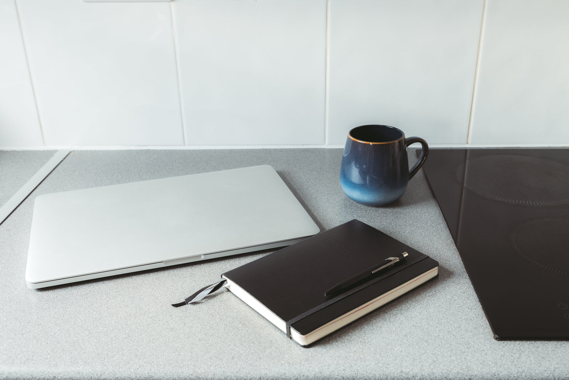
- Say whether the closed laptop lid sits closer to the lens than the surface at (250, 307) does. Return a boolean.
- false
- The black notebook at (319, 274) and the black pen at (364, 275): distance? (in mm)
- 47 mm
- Which is more close to camera, the blue ceramic mug or the black pen?
- the black pen
- Please tell me the depth of the surface at (542, 202) as seen from the camera. (in mm)
- 799 mm
